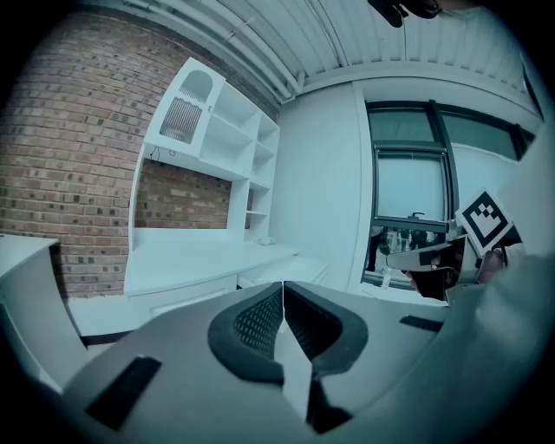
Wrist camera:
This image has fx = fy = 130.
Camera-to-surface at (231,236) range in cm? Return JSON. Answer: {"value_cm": 104.5}
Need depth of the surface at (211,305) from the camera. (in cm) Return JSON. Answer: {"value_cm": 6.6}
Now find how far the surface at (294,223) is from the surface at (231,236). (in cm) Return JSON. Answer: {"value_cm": 63.7}
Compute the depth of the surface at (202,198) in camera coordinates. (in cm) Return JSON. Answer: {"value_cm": 95.3}
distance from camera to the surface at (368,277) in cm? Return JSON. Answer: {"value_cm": 114.7}
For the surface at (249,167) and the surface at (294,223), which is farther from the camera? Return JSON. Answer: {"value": "surface at (294,223)"}
